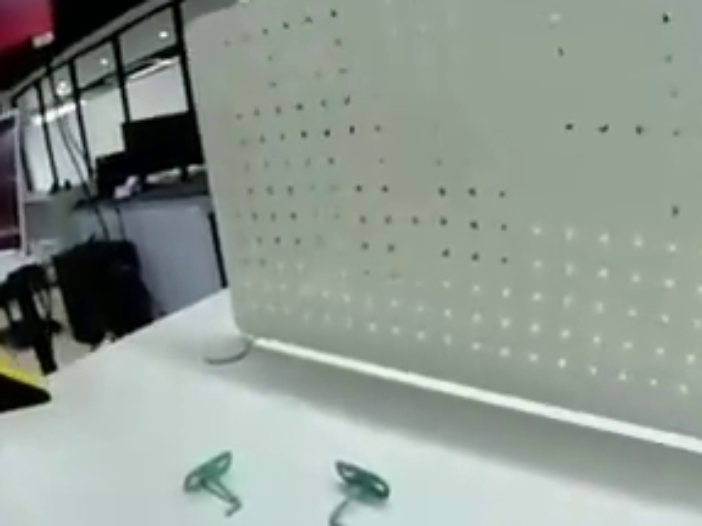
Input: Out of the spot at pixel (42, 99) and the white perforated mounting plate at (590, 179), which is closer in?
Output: The white perforated mounting plate at (590, 179).
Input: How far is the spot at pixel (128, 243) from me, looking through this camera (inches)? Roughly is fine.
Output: That's 98in.
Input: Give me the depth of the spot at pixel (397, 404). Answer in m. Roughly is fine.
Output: Approximately 0.44m.
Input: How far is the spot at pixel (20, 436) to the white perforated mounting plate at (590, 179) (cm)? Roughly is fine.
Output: Around 55cm, point to point.
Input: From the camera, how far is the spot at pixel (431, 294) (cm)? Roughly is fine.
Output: Approximately 44cm.
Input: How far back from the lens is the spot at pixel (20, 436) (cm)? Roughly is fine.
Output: The depth is 42cm.
